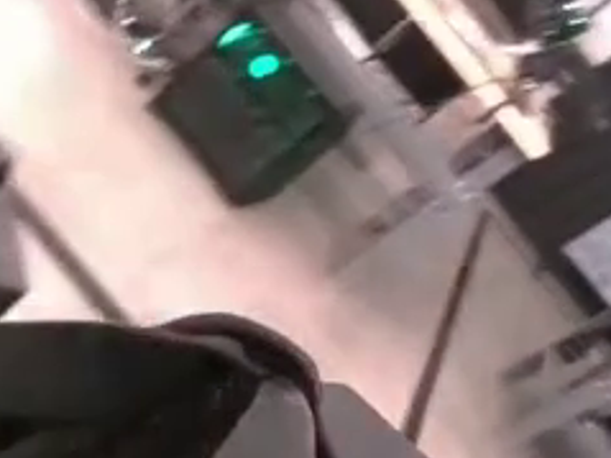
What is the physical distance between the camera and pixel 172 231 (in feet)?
7.681

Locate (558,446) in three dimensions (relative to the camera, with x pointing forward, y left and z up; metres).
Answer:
(3.208, -0.945, -0.825)

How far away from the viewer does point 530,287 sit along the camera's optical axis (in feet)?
12.904

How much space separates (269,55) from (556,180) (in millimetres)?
1635

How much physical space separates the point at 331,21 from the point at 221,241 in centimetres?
77.3

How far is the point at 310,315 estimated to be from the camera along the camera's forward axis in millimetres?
2629

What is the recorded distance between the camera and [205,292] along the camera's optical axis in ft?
7.398

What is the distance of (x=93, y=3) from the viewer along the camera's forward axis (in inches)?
113.69

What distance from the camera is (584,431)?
10.442 feet

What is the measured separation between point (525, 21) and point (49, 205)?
6.515ft

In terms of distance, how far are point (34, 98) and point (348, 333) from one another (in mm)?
1242

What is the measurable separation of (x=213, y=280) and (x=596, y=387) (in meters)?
1.535

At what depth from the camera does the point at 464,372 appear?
10.599ft

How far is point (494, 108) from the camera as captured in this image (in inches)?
103.66

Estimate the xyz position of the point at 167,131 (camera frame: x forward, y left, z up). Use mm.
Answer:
(2719, 460, 318)

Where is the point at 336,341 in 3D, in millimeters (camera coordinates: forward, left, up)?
(2635, -89, -357)

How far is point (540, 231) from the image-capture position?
3761mm

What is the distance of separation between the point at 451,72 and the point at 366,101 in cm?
30.0
